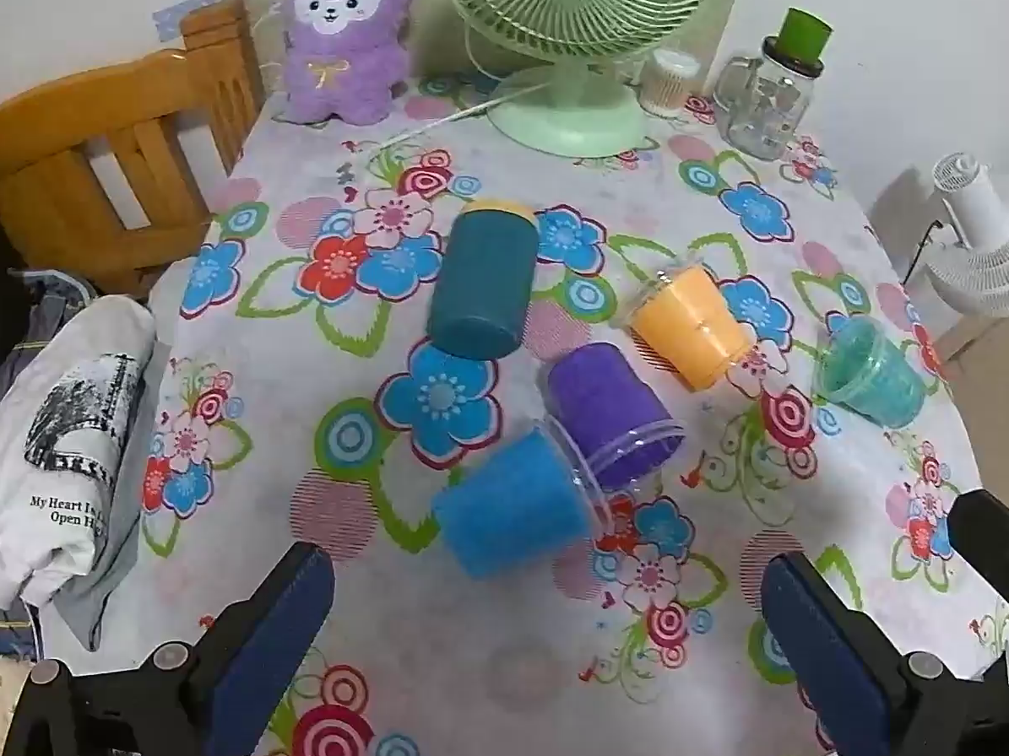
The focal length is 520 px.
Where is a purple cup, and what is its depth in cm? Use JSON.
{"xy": [611, 413], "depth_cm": 28.4}
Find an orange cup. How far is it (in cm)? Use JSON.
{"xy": [686, 322], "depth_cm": 33.0}
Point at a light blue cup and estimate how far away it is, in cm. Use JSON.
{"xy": [865, 371], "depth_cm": 33.3}
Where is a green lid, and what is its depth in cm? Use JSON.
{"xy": [803, 36], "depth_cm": 39.2}
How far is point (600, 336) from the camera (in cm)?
38.2
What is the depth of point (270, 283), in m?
0.37
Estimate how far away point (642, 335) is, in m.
0.36
